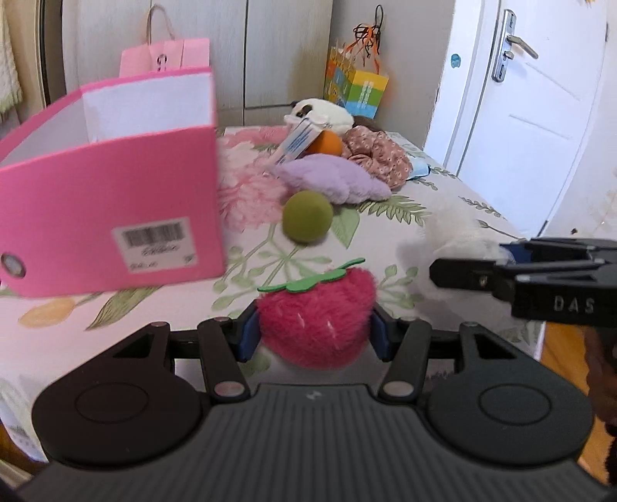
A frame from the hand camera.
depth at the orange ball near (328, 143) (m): 0.310
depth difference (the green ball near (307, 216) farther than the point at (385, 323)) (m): 0.107
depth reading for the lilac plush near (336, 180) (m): 0.250
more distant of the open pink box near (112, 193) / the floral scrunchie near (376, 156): floral scrunchie
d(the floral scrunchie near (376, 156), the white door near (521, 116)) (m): 0.717
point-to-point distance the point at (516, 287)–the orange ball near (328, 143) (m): 0.253
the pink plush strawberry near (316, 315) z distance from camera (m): 0.126
